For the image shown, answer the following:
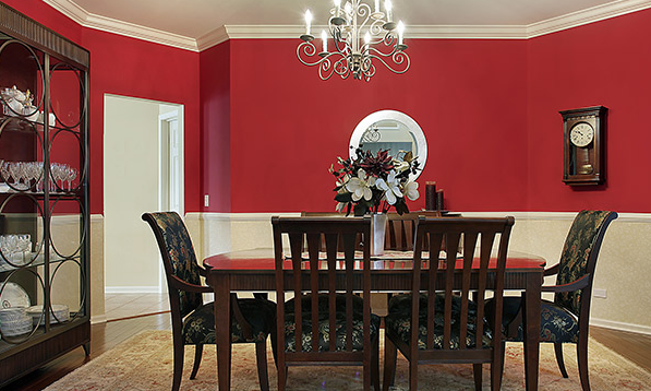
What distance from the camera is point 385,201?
2870 millimetres

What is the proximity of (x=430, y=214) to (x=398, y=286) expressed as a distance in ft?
7.10

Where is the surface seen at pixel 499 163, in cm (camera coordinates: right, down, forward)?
(165, -30, 494)

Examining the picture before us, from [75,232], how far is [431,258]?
8.18 feet

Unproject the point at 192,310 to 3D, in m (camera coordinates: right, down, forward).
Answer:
(-0.72, 0.64, 3.01)

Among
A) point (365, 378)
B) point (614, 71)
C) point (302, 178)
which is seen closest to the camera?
point (365, 378)

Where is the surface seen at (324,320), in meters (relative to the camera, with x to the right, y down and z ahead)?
(0.00, 0.59, 2.51)

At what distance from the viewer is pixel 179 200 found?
555 cm

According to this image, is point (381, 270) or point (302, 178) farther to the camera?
point (302, 178)

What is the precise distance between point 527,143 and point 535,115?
0.27 m

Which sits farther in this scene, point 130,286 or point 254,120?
point 130,286

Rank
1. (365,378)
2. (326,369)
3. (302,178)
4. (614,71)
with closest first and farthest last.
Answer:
(365,378), (326,369), (614,71), (302,178)

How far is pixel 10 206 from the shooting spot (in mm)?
3039

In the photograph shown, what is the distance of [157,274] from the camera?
6399 mm

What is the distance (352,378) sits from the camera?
313cm

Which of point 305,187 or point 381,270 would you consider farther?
point 305,187

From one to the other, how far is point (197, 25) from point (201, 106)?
0.81 m

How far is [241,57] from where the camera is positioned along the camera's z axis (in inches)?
203

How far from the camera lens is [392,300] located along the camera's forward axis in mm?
3065

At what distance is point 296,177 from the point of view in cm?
511

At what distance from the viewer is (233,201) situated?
5144 millimetres

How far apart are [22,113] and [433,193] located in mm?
3186

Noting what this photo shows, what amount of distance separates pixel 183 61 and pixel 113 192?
182 centimetres
